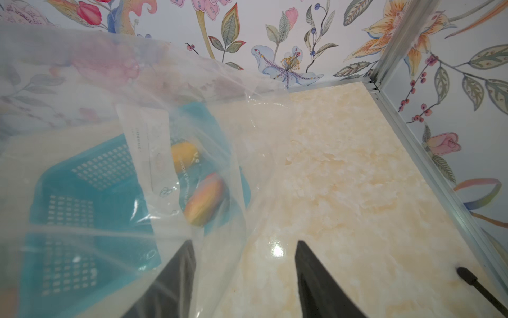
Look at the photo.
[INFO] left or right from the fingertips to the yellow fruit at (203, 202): left
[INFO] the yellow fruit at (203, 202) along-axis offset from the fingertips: 20.7 cm
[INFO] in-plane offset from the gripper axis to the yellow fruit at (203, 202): left 8.9 cm, then down 14.8 cm
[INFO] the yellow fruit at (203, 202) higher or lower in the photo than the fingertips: higher
